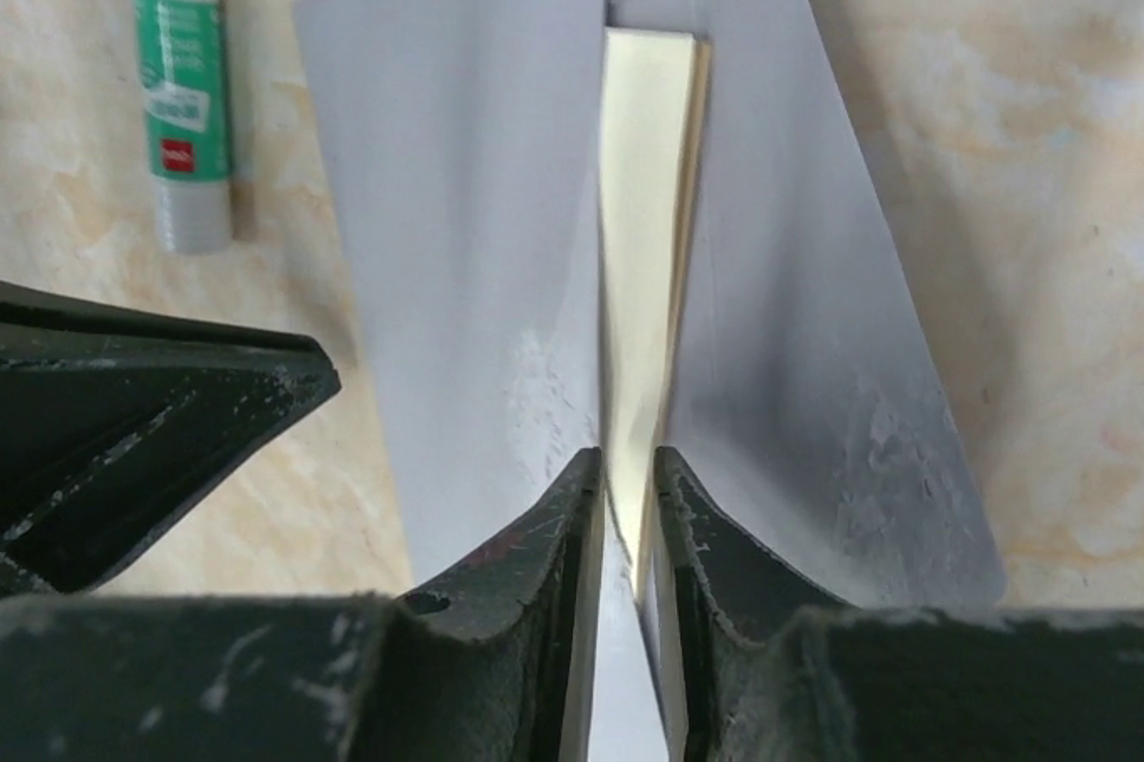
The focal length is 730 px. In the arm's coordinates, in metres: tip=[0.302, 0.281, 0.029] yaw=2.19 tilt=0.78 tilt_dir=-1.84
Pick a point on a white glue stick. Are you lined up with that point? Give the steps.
White glue stick: at (188, 66)
Where the gripper would land if lowered straight down: (664, 440)
Error right in the picture ≈ -0.136 m
Error up in the picture ≈ 0.083 m
Picture right, in the arm's axes = (cos(yaw), sin(yaw)) = (cos(2.19), sin(2.19)) = (-0.580, 0.814)
Picture up, in the arm's axes = (-sin(yaw), cos(yaw)) = (-0.814, -0.580)
Move = error right * picture right + error up * picture up = -0.136 * (-0.580, 0.814) + 0.083 * (-0.814, -0.580) = (0.011, -0.159) m
New position = tip + move = (0.302, 0.281) + (0.011, -0.159) = (0.313, 0.122) m
Length of the move = sqrt(0.011^2 + (-0.159)^2) = 0.159 m
Lined up (within 0.02 m)? 0.159 >= 0.02, so no
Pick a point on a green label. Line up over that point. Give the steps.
Green label: at (178, 24)
Where the gripper would land if lowered straight down: (664, 440)
Error right in the picture ≈ -0.135 m
Error up in the picture ≈ 0.093 m
Picture right, in the arm's axes = (cos(yaw), sin(yaw)) = (cos(2.19), sin(2.19)) = (-0.580, 0.814)
Picture up, in the arm's axes = (-sin(yaw), cos(yaw)) = (-0.814, -0.580)
Move = error right * picture right + error up * picture up = -0.135 * (-0.580, 0.814) + 0.093 * (-0.814, -0.580) = (0.003, -0.164) m
New position = tip + move = (0.302, 0.281) + (0.003, -0.164) = (0.305, 0.117) m
Length of the move = sqrt(0.003^2 + (-0.164)^2) = 0.164 m
Lined up before the move (within 0.02 m)? 0.164 >= 0.02, so no
